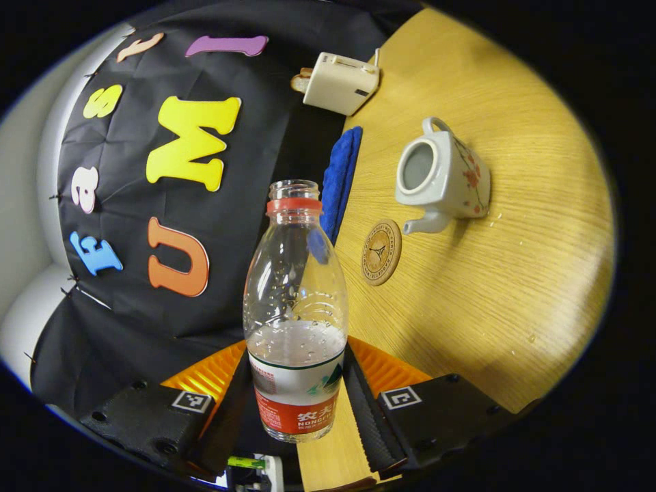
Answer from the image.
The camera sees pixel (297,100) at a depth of 48 cm.
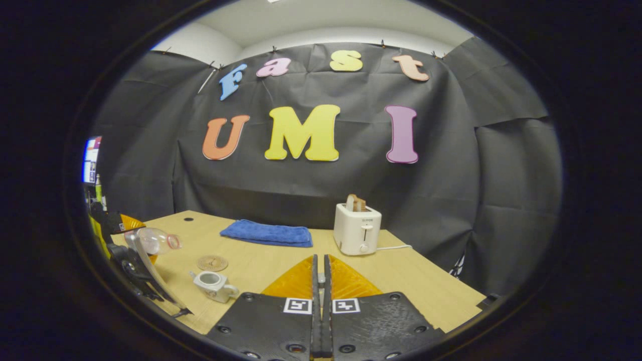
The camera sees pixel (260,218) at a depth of 81 cm.
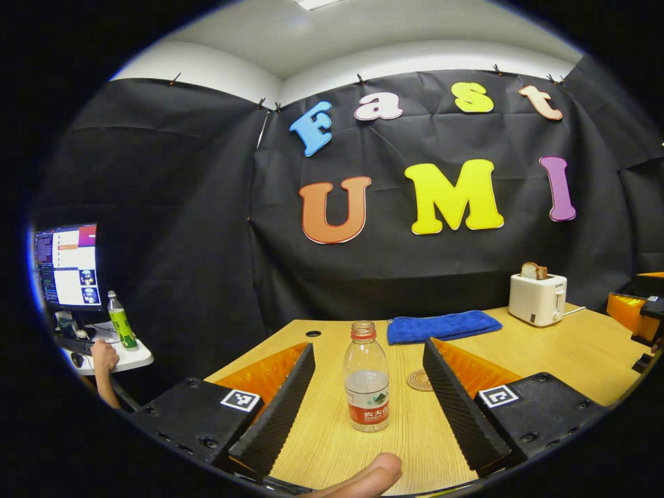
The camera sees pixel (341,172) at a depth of 82 cm.
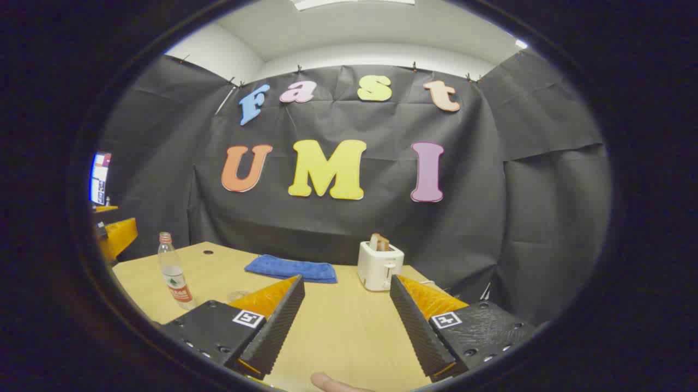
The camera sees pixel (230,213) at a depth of 83 cm.
